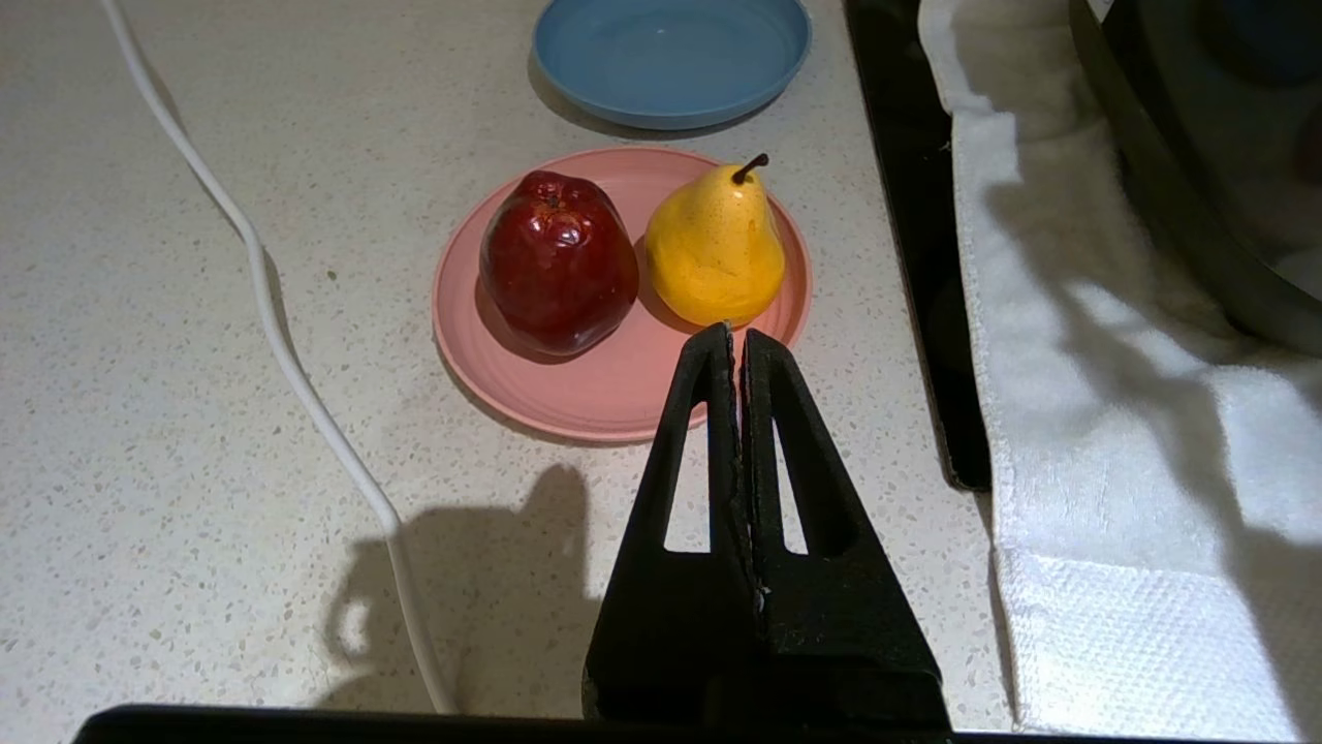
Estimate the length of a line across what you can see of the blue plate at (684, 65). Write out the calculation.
Actual span ≈ 18.8 cm
Edge pixels: (538, 65), (800, 65)
Span in pixels = 800 - 538 = 262 px
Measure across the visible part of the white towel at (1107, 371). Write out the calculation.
Actual span ≈ 15.5 cm
Edge pixels: (979, 390), (1276, 348)
Span in pixels = √((1276 - 979)² + (390 - 348)²) = 300 px
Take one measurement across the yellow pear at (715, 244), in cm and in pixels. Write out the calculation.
Actual span ≈ 6.5 cm
Edge pixels: (647, 256), (776, 235)
Span in pixels = √((776 - 647)² + (256 - 235)²) = 131 px
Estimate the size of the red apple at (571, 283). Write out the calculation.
Actual span ≈ 7.9 cm
Edge pixels: (514, 191), (604, 336)
Span in pixels = √((604 - 514)² + (336 - 191)²) = 171 px
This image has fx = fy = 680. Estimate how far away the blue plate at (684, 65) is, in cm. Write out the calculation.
Depth = focal length · actual span / span in pixels = 680 · 18.8 / 262 = 48.8 cm
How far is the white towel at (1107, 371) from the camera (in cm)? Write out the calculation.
Depth = focal length · actual span / span in pixels = 680 · 15.5 / 300 = 35.1 cm
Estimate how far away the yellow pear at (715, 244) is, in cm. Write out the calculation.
Depth = focal length · actual span / span in pixels = 680 · 6.5 / 131 = 33.7 cm
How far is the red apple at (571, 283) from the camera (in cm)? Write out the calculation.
Depth = focal length · actual span / span in pixels = 680 · 7.9 / 171 = 31.4 cm
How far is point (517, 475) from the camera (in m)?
0.327
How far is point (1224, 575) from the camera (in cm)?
28.8
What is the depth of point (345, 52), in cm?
51.2
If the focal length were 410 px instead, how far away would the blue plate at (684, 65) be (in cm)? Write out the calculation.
Depth = focal length · actual span / span in pixels = 410 · 18.8 / 262 = 29.4 cm
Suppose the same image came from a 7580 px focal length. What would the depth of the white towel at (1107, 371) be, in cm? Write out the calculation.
Depth = focal length · actual span / span in pixels = 7580 · 15.5 / 300 = 391.6 cm
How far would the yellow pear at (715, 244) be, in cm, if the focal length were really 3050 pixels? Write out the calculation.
Depth = focal length · actual span / span in pixels = 3050 · 6.5 / 131 = 151.3 cm
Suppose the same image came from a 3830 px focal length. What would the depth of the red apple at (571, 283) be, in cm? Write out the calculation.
Depth = focal length · actual span / span in pixels = 3830 · 7.9 / 171 = 176.9 cm
